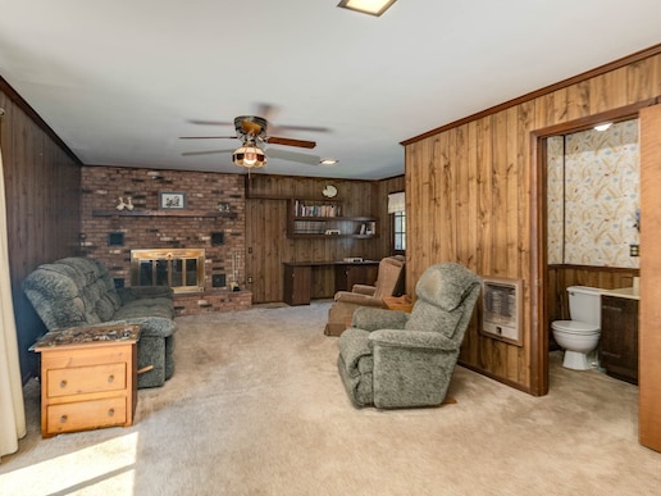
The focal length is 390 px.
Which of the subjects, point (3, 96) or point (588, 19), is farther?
point (3, 96)

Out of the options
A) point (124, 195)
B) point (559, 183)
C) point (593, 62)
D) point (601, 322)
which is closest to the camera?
point (593, 62)

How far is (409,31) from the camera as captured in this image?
223 cm

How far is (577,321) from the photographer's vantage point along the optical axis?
13.5 feet

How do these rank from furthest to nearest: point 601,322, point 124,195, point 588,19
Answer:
point 124,195 → point 601,322 → point 588,19

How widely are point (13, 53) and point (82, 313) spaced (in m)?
1.85

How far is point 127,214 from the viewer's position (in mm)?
6019

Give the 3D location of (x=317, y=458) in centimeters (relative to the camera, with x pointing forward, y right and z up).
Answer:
(217, -8, -118)

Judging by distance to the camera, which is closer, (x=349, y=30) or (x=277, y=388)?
(x=349, y=30)

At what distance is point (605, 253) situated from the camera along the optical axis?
419 cm

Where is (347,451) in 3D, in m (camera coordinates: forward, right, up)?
(2.25, 0.10, -1.17)

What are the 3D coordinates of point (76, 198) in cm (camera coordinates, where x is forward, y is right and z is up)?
(562, -377, 74)

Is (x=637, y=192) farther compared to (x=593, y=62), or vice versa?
(x=637, y=192)

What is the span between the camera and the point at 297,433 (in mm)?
2440

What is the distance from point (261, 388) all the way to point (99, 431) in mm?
1177

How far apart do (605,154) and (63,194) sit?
6.18m

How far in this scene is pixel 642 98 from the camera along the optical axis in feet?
8.42

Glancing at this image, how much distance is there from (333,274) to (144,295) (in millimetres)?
3698

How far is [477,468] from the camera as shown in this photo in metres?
2.12

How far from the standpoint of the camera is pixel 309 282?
704 centimetres

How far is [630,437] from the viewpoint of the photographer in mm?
2515

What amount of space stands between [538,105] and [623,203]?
65.2 inches

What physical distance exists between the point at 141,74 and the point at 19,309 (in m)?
2.07
